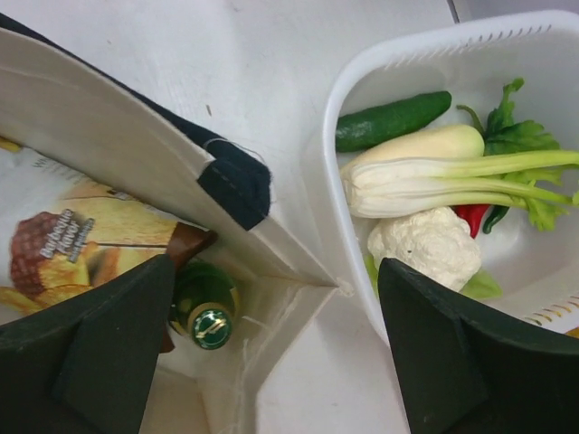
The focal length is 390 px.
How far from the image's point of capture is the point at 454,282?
16.07 inches

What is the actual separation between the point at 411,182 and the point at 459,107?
19.6 centimetres

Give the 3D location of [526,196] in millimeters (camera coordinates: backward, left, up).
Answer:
(-436, -263, 22)

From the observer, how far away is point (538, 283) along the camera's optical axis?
427mm

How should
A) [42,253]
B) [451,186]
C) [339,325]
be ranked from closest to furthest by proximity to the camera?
[42,253]
[451,186]
[339,325]

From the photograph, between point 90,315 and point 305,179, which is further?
point 305,179

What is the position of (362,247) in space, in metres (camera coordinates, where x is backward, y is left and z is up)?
(-0.462, -0.085, -0.036)

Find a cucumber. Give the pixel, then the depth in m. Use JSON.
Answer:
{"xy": [392, 118], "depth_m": 0.443}

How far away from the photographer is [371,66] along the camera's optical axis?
1.065 ft

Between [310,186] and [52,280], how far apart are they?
25.8 cm

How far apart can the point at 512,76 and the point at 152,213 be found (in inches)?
16.79

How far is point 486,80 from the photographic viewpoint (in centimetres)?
46.3

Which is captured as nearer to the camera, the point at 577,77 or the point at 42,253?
the point at 42,253

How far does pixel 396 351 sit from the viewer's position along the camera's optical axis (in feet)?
0.417

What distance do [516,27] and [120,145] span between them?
366 mm

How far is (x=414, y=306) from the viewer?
0.110 m

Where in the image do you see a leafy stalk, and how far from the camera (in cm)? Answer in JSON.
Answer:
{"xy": [463, 171], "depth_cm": 39.9}

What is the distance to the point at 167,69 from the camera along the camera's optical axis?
42.5 centimetres

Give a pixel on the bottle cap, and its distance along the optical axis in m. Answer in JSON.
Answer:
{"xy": [208, 320], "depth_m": 0.238}

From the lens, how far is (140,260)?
30.6 cm
